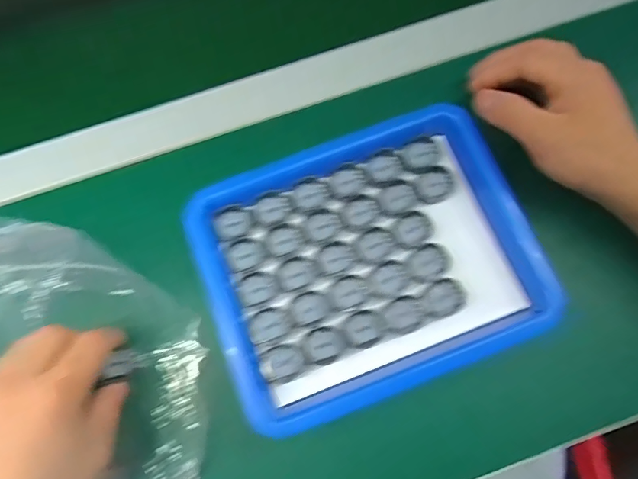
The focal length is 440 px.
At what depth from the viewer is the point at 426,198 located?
31.8 centimetres

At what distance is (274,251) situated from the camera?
12.30 inches

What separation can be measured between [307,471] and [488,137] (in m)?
0.35

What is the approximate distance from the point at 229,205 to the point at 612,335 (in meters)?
0.35

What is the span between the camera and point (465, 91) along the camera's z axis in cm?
32.3

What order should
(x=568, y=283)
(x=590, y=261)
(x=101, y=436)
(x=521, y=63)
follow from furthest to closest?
(x=568, y=283), (x=590, y=261), (x=521, y=63), (x=101, y=436)

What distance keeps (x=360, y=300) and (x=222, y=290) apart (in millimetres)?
95

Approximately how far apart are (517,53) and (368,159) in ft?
0.42

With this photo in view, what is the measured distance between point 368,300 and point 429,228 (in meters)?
0.07

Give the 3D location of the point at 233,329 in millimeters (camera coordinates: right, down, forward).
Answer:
(-56, 59, 288)

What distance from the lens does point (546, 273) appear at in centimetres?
29.2

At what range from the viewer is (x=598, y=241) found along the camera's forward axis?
321 mm

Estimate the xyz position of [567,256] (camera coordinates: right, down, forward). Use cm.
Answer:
(20.3, 1.4, 35.7)

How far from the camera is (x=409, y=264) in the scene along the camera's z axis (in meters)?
0.31

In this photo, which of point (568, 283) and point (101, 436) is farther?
point (568, 283)

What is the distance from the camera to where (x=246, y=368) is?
28.2cm

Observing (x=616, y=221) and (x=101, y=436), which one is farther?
(x=616, y=221)

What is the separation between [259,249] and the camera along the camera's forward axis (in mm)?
312

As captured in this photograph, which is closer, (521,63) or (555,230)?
(521,63)

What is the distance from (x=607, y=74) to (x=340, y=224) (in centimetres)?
19.3

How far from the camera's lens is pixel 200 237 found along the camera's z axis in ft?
1.00

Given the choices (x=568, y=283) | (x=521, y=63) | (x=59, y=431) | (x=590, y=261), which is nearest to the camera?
(x=59, y=431)

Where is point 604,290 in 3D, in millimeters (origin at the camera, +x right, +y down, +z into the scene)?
(231, 41, 354)
